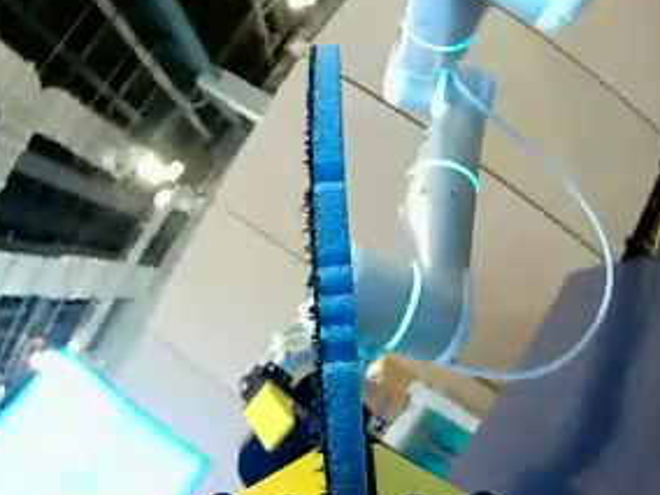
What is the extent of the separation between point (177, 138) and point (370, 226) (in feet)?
21.422

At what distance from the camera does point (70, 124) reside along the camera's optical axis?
17.611 feet

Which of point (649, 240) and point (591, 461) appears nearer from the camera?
point (591, 461)

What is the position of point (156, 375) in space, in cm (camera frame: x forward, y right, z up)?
(244.8, -92.8, -67.4)

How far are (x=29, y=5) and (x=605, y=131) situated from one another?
5.733m

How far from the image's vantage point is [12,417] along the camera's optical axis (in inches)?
49.49

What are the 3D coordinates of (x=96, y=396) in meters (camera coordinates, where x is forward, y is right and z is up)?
(1.446, -0.778, -0.485)

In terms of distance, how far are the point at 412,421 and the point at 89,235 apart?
702.4 cm

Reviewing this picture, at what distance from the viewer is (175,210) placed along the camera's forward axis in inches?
322.55

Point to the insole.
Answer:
[331, 298]

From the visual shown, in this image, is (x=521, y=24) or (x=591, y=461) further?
(x=521, y=24)

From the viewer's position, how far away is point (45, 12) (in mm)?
4525

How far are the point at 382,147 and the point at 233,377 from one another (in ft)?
4.402

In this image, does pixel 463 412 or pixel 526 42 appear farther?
pixel 526 42

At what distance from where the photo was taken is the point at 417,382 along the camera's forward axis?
1761mm

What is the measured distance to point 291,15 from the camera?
7913 mm

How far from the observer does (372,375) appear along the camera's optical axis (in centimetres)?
181.7

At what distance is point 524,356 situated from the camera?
96.5cm
